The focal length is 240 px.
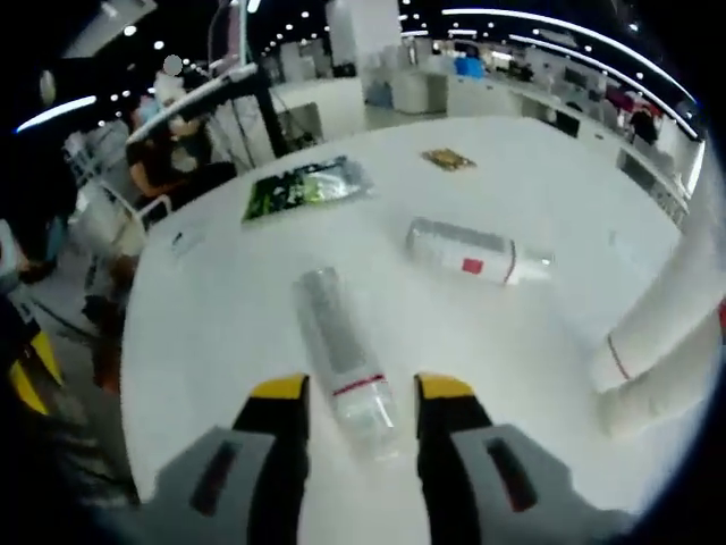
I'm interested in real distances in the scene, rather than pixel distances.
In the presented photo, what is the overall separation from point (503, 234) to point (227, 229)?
0.300 meters

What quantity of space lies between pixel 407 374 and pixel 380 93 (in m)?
4.235

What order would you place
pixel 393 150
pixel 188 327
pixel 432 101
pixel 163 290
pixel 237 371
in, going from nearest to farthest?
pixel 237 371 < pixel 188 327 < pixel 163 290 < pixel 393 150 < pixel 432 101

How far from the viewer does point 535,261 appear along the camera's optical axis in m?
0.143

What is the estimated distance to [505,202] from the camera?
0.231 meters

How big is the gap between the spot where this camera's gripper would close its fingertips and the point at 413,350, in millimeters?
25

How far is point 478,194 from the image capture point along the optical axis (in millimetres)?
243

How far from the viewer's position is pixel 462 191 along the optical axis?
0.249 metres

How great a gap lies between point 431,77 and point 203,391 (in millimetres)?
3797

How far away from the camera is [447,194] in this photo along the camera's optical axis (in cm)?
24.5

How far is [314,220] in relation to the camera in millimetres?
235

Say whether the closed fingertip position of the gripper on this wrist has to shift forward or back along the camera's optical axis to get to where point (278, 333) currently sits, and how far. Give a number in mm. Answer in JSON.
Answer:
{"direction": "forward", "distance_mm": 30}

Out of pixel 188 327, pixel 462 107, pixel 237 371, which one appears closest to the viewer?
pixel 237 371

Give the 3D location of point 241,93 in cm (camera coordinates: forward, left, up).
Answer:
(38.2, 28.3, 41.2)

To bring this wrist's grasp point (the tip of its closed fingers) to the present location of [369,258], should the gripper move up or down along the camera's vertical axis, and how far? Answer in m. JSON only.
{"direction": "up", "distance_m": 0.066}

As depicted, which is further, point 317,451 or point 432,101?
point 432,101

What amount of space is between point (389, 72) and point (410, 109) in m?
0.750

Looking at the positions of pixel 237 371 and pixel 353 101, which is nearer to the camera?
pixel 237 371

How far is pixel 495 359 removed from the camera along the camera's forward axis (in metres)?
0.128

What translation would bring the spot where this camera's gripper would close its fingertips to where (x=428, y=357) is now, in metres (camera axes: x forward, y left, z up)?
(0.010, -0.029, 0.002)

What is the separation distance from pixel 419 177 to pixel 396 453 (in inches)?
11.09

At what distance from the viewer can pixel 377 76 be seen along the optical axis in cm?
291.6

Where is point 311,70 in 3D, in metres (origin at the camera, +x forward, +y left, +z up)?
(3.523, 1.066, 4.126)

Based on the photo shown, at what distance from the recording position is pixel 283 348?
150mm

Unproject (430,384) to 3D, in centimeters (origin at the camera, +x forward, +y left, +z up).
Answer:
(9.6, -3.1, -5.1)

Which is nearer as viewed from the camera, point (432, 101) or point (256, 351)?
point (256, 351)

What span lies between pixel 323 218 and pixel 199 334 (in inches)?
6.44
